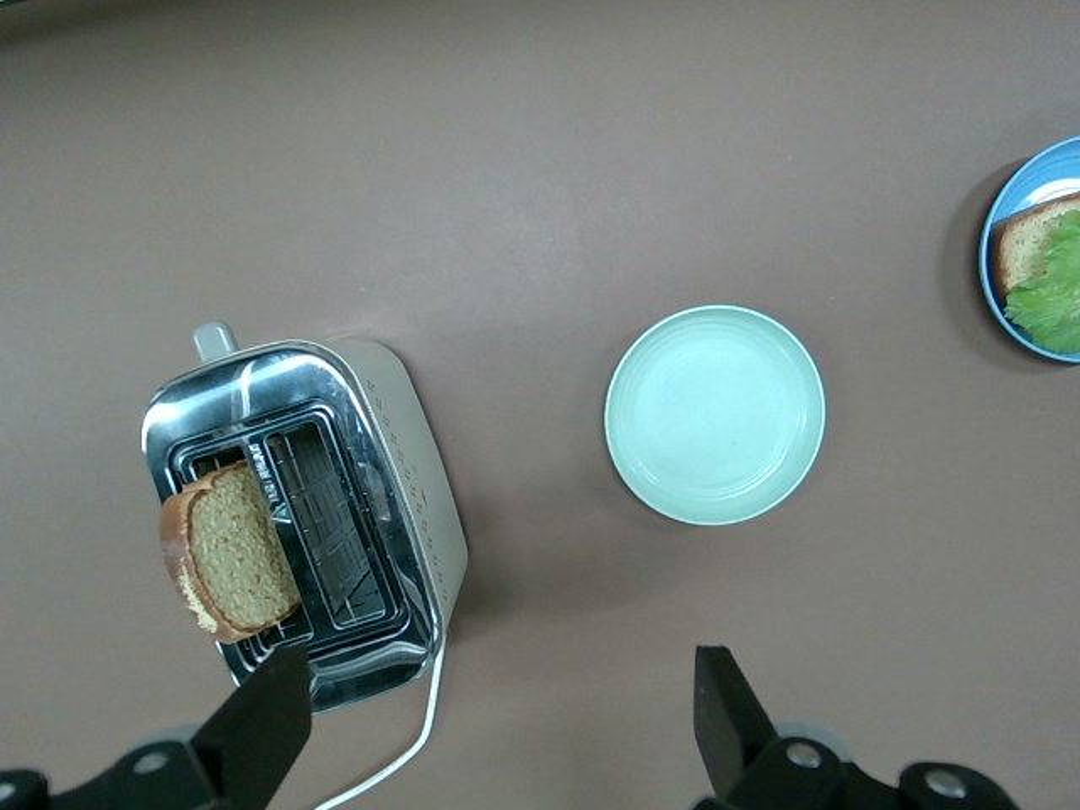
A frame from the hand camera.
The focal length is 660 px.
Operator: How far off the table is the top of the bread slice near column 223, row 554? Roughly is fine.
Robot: Roughly 233 millimeters.
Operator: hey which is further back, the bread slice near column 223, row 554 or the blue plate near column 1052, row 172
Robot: The blue plate.
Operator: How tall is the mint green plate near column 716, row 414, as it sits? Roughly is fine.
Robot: Roughly 15 millimeters.
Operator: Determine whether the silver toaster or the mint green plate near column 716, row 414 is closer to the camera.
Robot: The silver toaster.
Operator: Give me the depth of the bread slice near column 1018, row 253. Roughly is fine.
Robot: Roughly 574 millimeters.
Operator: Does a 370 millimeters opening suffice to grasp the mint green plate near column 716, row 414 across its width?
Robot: Yes.
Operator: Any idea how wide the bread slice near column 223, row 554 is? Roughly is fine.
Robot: Roughly 75 millimeters.
